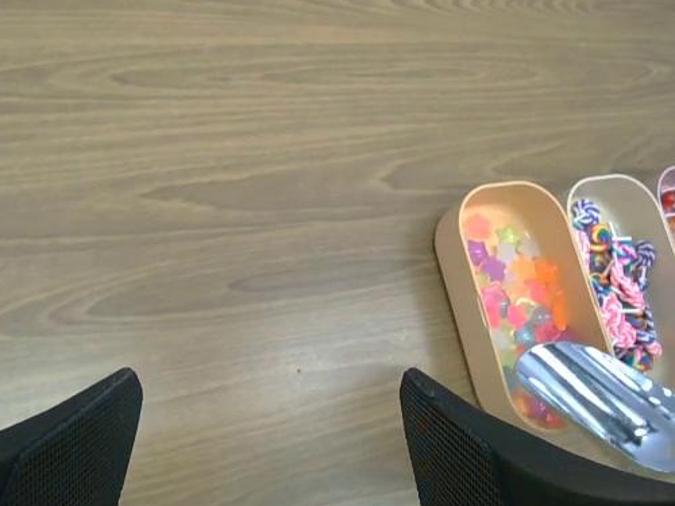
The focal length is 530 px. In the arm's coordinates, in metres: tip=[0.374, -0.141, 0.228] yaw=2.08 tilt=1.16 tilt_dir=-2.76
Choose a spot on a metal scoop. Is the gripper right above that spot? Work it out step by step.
Metal scoop: pixel (641, 417)
Going straight down, the gripper lands at: (192, 427)
Error right in the image ≈ 0.267 m
Error up in the image ≈ 0.003 m
Image right, in the arm's axes = (cos(yaw), sin(yaw)) = (cos(2.08), sin(2.08)) = (-0.487, 0.873)
Image up, in the arm's axes = (-sin(yaw), cos(yaw)) = (-0.873, -0.487)
Move = error right × image right + error up × image up = 0.267 × (-0.487, 0.873) + 0.003 × (-0.873, -0.487) = (-0.133, 0.232) m
Target = tip + move = (0.374, -0.141) + (-0.133, 0.232) = (0.241, 0.091) m
Length of the move = √((-0.133)² + 0.232²) = 0.267 m
Lined up (within 0.02 m)? 0.267 ≥ 0.02, so no
